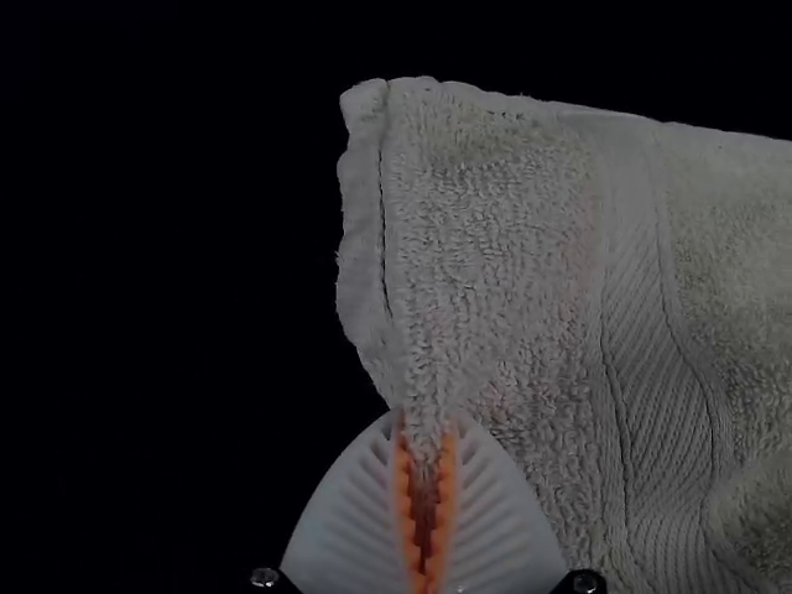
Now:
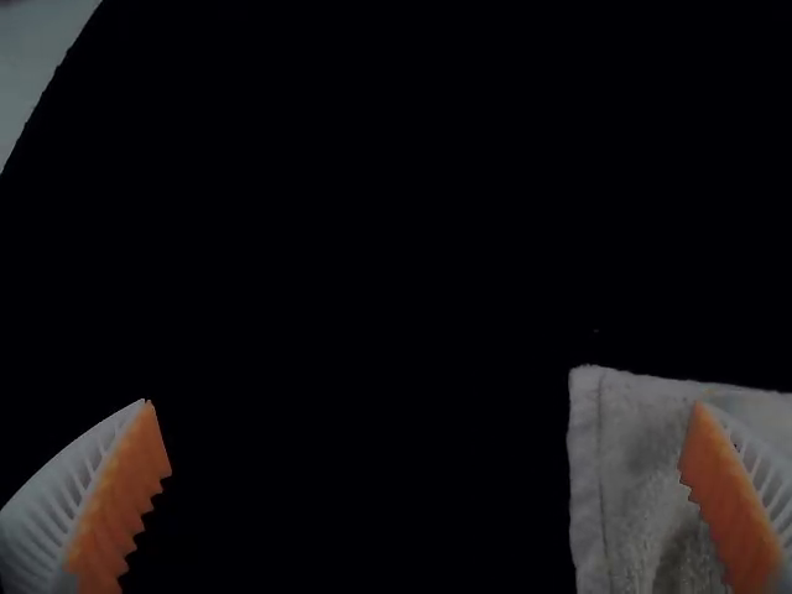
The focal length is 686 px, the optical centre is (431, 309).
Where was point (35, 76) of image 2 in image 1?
out of view
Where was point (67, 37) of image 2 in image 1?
out of view
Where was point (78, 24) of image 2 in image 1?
out of view
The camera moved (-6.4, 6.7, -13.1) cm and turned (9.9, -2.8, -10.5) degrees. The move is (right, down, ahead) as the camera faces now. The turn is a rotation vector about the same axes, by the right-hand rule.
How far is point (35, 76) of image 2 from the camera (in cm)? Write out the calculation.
Match in image 1: out of view, so can't triangulate
Estimated depth ≈ 41.1 cm
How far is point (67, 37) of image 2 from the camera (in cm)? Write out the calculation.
Match in image 1: out of view, so can't triangulate
Estimated depth ≈ 44.1 cm
